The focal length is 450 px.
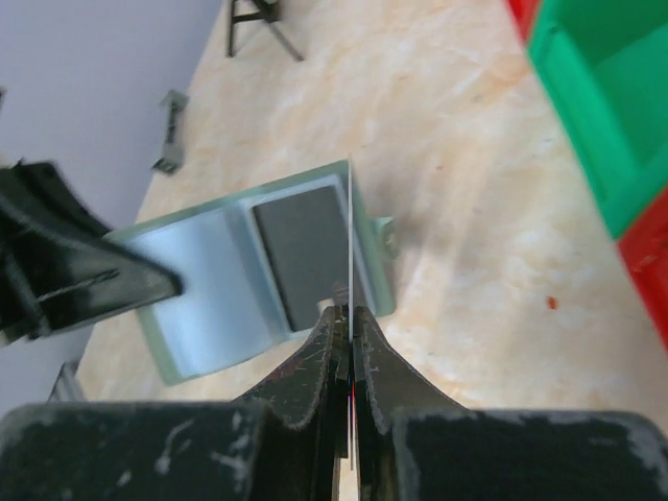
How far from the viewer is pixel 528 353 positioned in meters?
0.225

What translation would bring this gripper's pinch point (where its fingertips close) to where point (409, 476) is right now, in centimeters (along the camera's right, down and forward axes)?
(0.0, -0.6, -11.8)

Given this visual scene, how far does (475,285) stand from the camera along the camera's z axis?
25.9 cm

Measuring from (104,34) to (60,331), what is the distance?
1.863 feet

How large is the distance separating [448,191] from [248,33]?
0.447m

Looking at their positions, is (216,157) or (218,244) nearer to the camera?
(218,244)

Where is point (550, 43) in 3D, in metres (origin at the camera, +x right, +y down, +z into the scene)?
(0.108, -0.103, 0.216)

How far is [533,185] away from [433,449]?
248 mm

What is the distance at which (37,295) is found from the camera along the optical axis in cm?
26.9

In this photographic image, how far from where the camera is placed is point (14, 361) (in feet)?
2.320

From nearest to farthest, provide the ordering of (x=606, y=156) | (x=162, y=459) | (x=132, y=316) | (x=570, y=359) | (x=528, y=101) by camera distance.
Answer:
(x=162, y=459), (x=606, y=156), (x=570, y=359), (x=528, y=101), (x=132, y=316)

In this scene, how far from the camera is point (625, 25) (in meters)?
0.217

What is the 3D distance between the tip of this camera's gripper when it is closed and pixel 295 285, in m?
0.135

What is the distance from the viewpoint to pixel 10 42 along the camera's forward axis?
0.617m

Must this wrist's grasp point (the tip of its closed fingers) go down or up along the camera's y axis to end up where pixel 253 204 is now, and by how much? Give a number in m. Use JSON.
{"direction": "up", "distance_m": 0.049}

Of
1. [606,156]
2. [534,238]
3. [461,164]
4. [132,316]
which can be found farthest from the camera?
[132,316]

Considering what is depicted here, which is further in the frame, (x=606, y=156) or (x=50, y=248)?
(x=50, y=248)

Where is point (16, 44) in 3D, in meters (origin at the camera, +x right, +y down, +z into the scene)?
(-0.419, -0.273, 0.620)

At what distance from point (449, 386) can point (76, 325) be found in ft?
0.724

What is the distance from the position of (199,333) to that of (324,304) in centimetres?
7.7

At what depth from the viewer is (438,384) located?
258mm

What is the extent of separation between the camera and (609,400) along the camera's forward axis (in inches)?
7.59

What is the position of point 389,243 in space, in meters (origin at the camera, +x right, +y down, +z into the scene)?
(0.039, -0.005, 0.308)

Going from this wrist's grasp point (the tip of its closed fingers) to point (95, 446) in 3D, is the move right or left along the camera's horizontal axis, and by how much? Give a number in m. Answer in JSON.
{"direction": "left", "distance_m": 0.022}

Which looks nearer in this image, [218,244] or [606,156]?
[606,156]

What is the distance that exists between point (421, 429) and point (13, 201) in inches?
11.50

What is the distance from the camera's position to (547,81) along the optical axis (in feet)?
0.725
